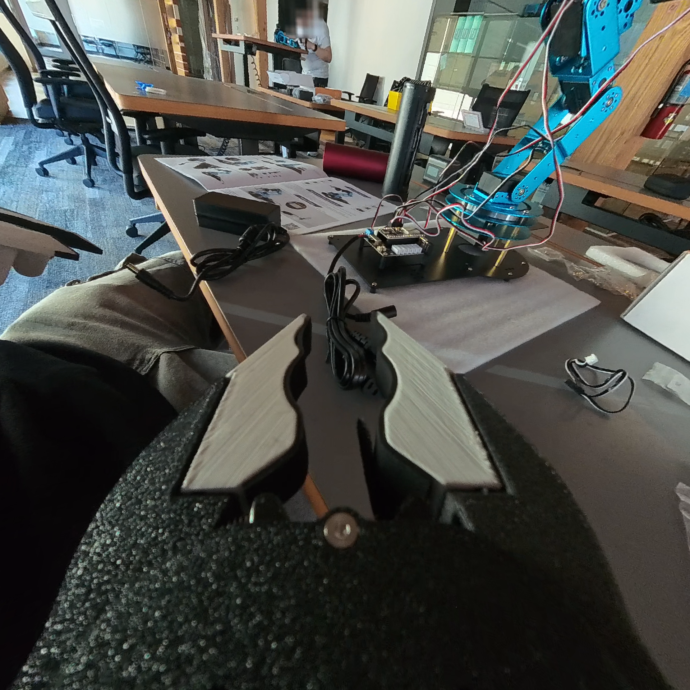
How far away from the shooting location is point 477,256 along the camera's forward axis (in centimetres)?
40.5

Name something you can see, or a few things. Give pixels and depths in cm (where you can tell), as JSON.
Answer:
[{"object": "bundled black power cord", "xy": [343, 343]}, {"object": "white foam sheet", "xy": [485, 313], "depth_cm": 31.4}, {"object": "short black-and-white wire", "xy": [601, 384]}, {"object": "small circuit board", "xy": [398, 242], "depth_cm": 34.3}, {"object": "black base plate", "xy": [448, 261], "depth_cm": 37.9}]

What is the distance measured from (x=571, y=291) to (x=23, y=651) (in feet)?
1.836

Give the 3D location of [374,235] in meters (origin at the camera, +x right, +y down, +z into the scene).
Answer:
(0.037, -0.135, 0.357)

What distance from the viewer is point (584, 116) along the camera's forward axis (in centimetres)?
30.7

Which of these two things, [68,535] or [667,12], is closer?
[68,535]

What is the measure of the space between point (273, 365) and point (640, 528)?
23.3cm

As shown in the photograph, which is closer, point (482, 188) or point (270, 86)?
point (482, 188)

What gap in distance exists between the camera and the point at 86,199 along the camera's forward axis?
2032mm

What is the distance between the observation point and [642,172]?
2.907 m

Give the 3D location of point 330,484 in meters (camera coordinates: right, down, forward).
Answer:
(-0.008, 0.079, 0.164)

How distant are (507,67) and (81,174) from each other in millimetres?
4827

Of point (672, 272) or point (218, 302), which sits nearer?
point (218, 302)

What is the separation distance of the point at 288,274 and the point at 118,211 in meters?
2.375

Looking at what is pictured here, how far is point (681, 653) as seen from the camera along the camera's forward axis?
13.1 centimetres

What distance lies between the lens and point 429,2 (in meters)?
4.069

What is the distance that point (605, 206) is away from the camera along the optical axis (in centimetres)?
117.1

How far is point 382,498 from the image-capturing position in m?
0.163
